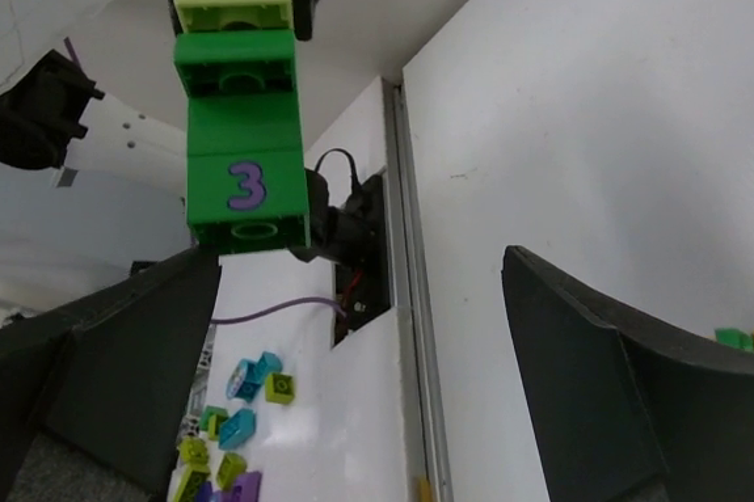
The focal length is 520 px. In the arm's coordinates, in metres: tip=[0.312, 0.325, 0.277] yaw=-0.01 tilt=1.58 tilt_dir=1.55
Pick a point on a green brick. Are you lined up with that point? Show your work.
Green brick: at (217, 63)
Where the gripper would land, going straight down: (732, 426)
Error right in the picture ≈ 0.009 m, after correcting for the viewing angle (in raw pixels, the point is left of the landing spot)
Error up in the picture ≈ 0.031 m
Picture right, in the arm's axes = (cos(yaw), sin(yaw)) = (cos(-0.01), sin(-0.01)) = (1.000, -0.010)
Picture up, in the arm's axes = (-sin(yaw), cos(yaw)) = (0.010, 1.000)
Move = error right × picture right + error up × picture up = 0.009 × (1.000, -0.010) + 0.031 × (0.010, 1.000) = (0.009, 0.031) m
Goal = tip + move = (0.312, 0.325) + (0.009, 0.031) = (0.321, 0.356) m
Distance to move = √(0.009² + 0.031²) = 0.032 m
Lined up (within 0.02 m)? 0.032 ≥ 0.02, so no
